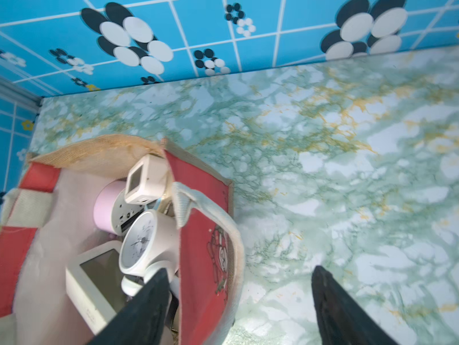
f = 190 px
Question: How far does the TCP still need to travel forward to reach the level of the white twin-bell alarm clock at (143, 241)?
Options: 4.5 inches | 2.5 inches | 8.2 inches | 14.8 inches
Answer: 4.5 inches

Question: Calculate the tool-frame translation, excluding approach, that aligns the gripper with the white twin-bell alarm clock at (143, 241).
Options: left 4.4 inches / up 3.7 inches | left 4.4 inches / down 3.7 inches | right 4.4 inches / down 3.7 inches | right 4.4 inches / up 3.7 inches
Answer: left 4.4 inches / down 3.7 inches

